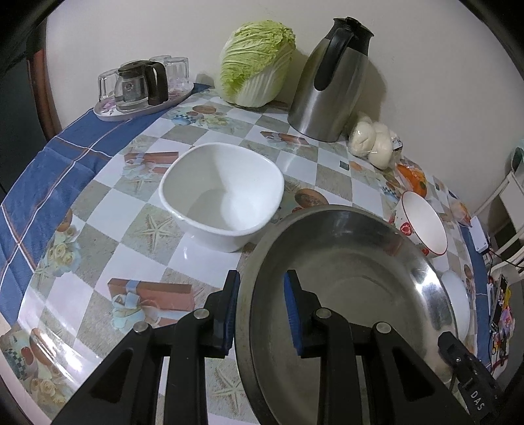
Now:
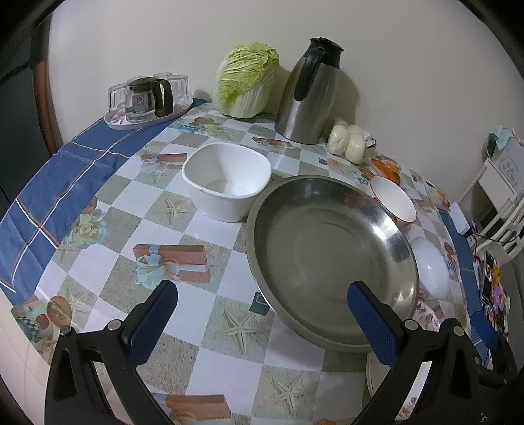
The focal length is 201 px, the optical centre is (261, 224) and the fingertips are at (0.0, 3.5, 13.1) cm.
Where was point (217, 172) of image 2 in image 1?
[212, 179]
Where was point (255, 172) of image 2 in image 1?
[263, 183]
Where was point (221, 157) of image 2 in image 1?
[218, 160]
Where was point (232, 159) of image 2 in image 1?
[232, 164]
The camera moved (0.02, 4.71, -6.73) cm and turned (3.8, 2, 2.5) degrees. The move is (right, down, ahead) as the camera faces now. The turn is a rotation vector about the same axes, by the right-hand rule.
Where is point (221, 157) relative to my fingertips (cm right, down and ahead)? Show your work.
Same point in image 1: (218, 160)
Lens distortion: too large to triangulate
Estimated depth ≈ 28.9 cm
Right of the camera ≈ -6.0 cm
Down from the camera ≈ -10.3 cm
From the fingertips = (right, down, depth) − fingertips = (-6.0, -10.3, 28.9) − (0.0, 3.5, 13.1) = (-6.0, -13.8, 15.8) cm
Between the fingers? no
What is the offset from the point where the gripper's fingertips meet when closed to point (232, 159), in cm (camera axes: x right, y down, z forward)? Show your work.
Same point in image 1: (232, 164)
Lens distortion: too large to triangulate
Estimated depth ≈ 29.3 cm
Right of the camera ≈ -4.4 cm
Down from the camera ≈ -10.0 cm
From the fingertips = (right, down, depth) − fingertips = (-4.4, -10.0, 29.3) − (0.0, 3.5, 13.1) = (-4.4, -13.5, 16.2) cm
Between the fingers? no
